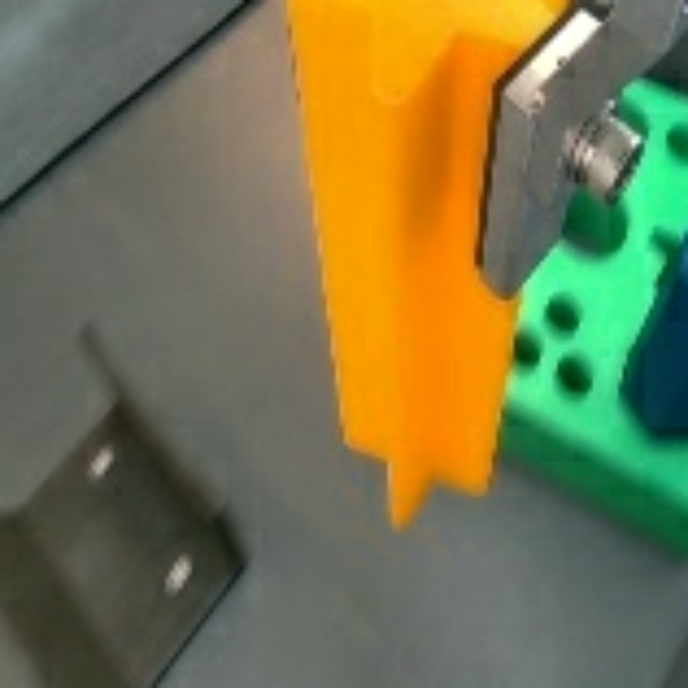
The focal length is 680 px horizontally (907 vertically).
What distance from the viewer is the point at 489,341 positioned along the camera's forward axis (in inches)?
6.99

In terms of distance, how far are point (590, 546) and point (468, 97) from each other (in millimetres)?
330

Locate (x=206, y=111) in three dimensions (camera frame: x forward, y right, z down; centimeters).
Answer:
(55.5, -11.1, -14.3)

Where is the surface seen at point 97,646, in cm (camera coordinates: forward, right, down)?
(39.1, -13.5, 12.5)

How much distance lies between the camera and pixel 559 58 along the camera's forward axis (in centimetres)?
9.9

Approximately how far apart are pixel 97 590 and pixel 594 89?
0.380 metres

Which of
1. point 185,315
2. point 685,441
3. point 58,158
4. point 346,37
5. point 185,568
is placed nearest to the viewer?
point 346,37

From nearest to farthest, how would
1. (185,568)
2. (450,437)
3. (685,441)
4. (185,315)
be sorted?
(450,437) → (685,441) → (185,568) → (185,315)

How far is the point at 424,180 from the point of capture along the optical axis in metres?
0.136

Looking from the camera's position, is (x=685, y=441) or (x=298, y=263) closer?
(x=685, y=441)

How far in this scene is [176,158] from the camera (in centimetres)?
53.8

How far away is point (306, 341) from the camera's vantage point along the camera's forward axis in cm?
47.0

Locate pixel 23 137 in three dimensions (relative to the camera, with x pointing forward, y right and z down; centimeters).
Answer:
(52.5, -24.3, -11.9)

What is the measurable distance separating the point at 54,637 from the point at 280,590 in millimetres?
122

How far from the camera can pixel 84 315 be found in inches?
19.14

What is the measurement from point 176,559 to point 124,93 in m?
0.300

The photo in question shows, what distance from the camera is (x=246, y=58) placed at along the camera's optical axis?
576 millimetres

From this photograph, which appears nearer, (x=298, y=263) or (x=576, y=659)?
(x=576, y=659)

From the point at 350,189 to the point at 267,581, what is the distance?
0.986 ft

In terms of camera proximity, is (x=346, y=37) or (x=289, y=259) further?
(x=289, y=259)

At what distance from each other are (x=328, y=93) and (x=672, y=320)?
251 mm

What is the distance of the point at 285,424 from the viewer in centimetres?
44.8

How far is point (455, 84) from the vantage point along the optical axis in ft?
0.420
